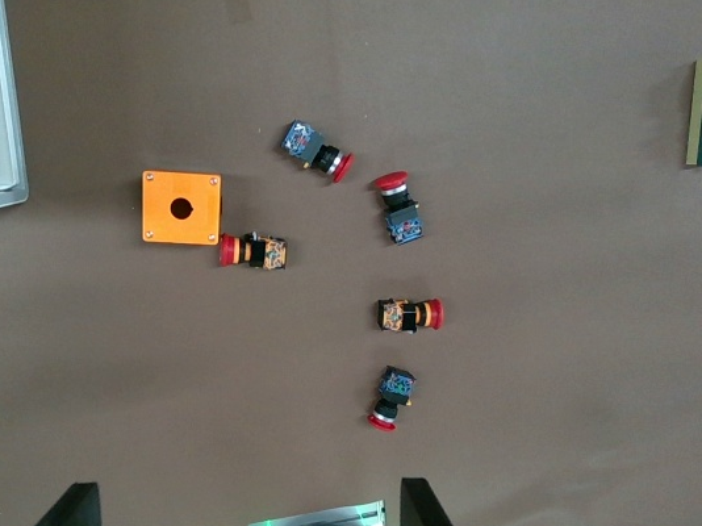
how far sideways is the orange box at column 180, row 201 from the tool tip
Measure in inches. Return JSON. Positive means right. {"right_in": -3.9}
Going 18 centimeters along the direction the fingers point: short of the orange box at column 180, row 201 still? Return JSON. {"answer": true}
